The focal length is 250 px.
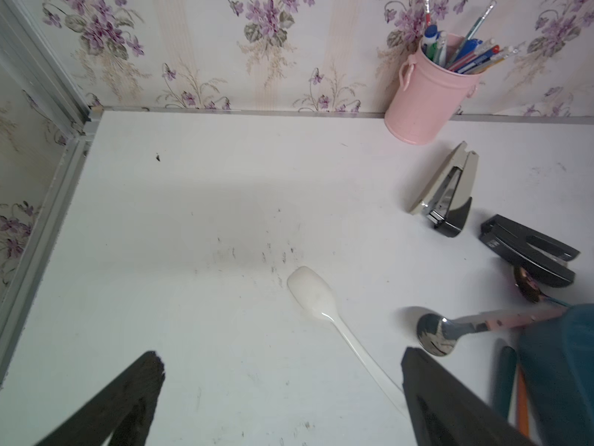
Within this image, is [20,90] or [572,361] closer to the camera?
[572,361]

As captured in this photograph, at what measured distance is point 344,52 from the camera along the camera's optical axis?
0.38 meters

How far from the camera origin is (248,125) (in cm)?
40.7

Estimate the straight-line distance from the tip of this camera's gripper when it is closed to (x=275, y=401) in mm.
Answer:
191

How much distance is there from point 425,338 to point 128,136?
1.533 ft

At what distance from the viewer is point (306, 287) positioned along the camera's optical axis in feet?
0.98

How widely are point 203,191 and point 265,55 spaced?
217 millimetres

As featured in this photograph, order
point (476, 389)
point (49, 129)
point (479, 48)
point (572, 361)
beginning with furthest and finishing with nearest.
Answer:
point (49, 129)
point (479, 48)
point (476, 389)
point (572, 361)

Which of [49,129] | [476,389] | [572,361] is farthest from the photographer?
[49,129]

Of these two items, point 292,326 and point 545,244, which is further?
point 545,244

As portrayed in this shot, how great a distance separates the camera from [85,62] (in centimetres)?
35.6

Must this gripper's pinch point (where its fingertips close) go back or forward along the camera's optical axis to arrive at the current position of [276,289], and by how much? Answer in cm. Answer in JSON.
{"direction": "forward", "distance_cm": 19.8}

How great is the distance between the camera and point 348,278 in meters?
0.31

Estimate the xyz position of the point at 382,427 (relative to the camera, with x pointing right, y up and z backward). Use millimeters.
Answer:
(83, -186, -248)

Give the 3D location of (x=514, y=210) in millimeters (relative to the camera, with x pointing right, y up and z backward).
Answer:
(318, 17, -381)

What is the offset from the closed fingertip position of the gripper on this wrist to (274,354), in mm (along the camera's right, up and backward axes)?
(-20, -81, -169)

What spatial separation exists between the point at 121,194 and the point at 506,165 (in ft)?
1.93

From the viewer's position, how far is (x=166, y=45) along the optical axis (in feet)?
1.15

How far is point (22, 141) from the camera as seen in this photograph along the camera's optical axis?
0.33 metres

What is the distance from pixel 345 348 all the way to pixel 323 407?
5.6cm

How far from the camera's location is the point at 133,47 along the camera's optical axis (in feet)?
1.14

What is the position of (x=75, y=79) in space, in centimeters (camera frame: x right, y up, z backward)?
(-34.9, 21.1, -37.3)

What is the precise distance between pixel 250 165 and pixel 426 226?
0.26 m

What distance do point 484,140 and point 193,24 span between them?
0.49 meters

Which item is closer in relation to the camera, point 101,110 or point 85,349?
point 85,349

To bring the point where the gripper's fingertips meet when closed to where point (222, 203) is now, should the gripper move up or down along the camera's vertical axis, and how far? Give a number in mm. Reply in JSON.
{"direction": "up", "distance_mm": 74}

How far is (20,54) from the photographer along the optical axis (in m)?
0.32
